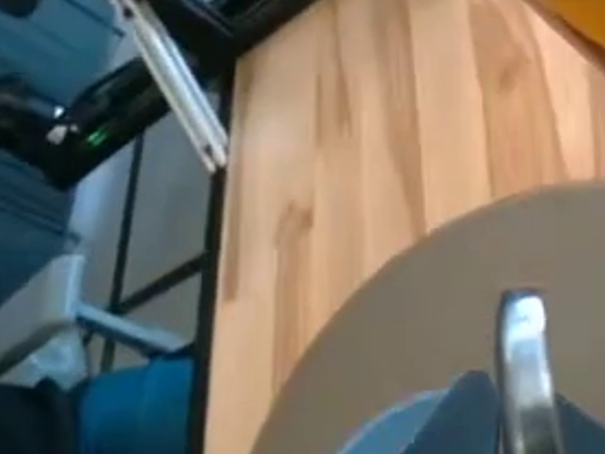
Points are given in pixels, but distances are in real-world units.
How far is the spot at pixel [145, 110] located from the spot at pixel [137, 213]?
about 2066mm
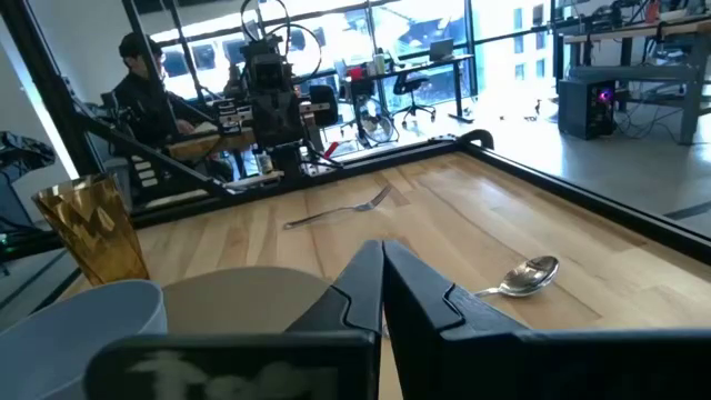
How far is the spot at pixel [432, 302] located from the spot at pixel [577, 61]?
about 4394mm
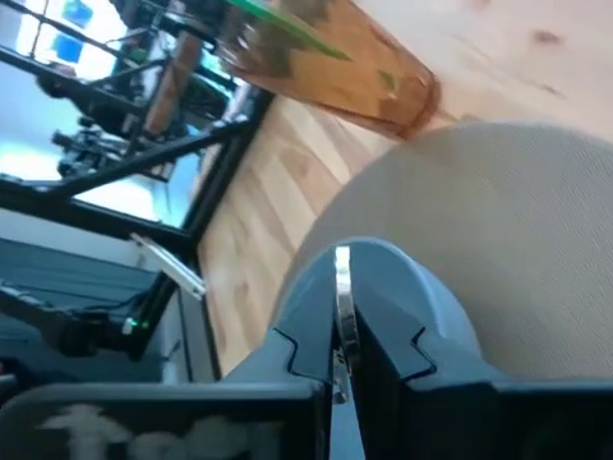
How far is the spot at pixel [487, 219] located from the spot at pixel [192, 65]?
about 1516mm
